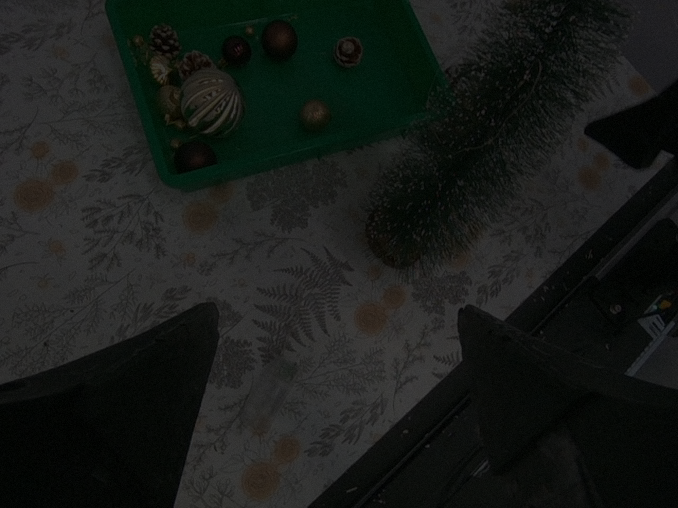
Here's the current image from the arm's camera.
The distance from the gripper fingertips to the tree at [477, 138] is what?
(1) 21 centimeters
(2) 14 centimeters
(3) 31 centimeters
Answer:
(1)
